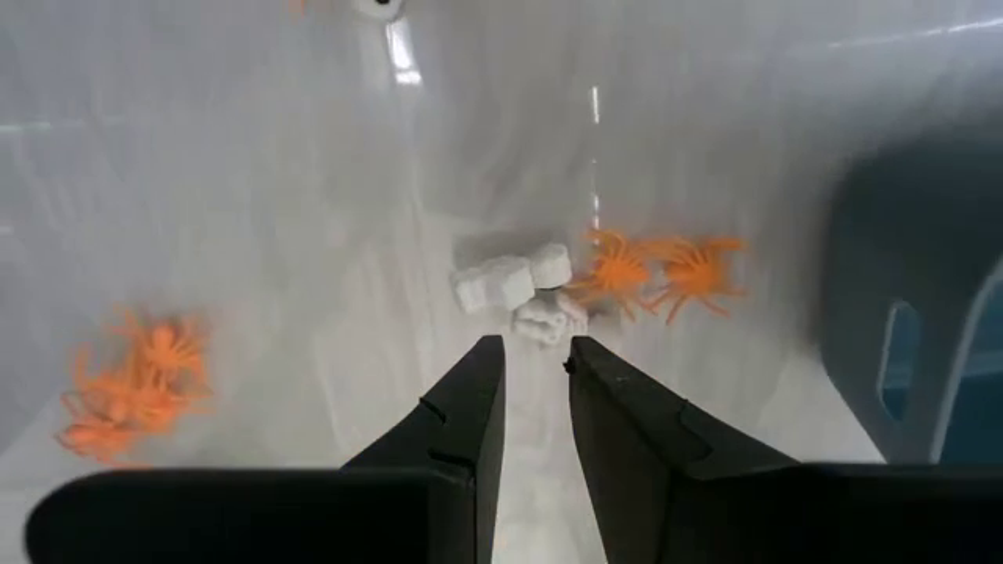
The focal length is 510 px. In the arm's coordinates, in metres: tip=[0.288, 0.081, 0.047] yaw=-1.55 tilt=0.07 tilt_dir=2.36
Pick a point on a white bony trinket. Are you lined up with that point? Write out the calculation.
White bony trinket: at (552, 263)
Spot straight below the gripper: (542, 289)
Gap right in the picture ~ 0.003 m
Gap up in the picture ~ 0.006 m
Picture right, in the arm's axes = (cos(yaw), sin(yaw)) = (cos(-1.55), sin(-1.55)) = (0.021, -1.000)
Picture up, in the arm's axes = (-sin(yaw), cos(yaw)) = (1.000, 0.021)
Move = gap right * picture right + gap up * picture up = 0.003 * (0.021, -1.000) + 0.006 * (1.000, 0.021) = (0.006, -0.003) m
Target = tip + move = (0.288, 0.081) + (0.006, -0.003) = (0.294, 0.078) m
Length of the move = sqrt(0.006**2 + (-0.003)**2) = 0.007 m
Lined up (within 0.02 m)? 0.007 < 0.02, so yes
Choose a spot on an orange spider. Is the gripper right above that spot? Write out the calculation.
Orange spider: at (695, 263)
Spot straight below the gripper: (542, 289)
Gap right in the picture ~ 0.048 m
Gap up in the picture ~ 0.001 m
Picture right, in the arm's axes = (cos(yaw), sin(yaw)) = (cos(-1.55), sin(-1.55)) = (0.021, -1.000)
Picture up, in the arm's axes = (-sin(yaw), cos(yaw)) = (1.000, 0.021)
Move = gap right * picture right + gap up * picture up = 0.048 * (0.021, -1.000) + 0.001 * (1.000, 0.021) = (0.002, -0.048) m
Target = tip + move = (0.288, 0.081) + (0.002, -0.048) = (0.290, 0.033) m
Length of the move = sqrt(0.002**2 + (-0.048)**2) = 0.048 m
Lined up (within 0.02 m)? 0.048 >= 0.02, so no
